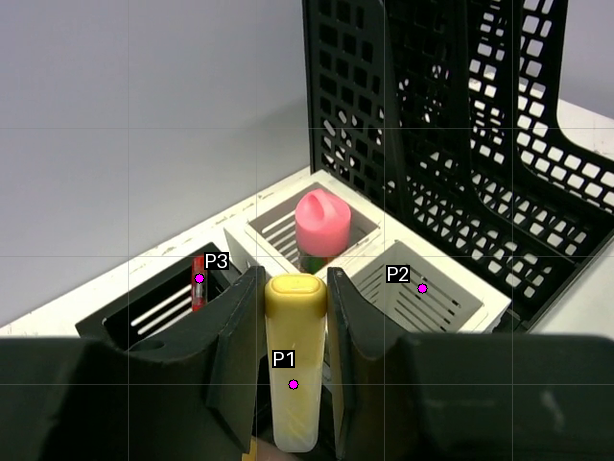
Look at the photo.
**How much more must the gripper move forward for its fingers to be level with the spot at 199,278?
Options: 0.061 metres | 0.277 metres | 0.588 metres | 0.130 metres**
0.061 metres

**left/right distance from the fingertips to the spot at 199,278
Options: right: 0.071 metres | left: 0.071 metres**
left: 0.071 metres

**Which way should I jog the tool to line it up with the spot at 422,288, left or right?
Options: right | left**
right

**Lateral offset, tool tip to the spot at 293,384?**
left: 0.001 metres

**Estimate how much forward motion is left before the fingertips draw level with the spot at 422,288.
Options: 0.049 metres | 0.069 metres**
0.069 metres

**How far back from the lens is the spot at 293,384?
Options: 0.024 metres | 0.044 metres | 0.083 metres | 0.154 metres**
0.154 metres

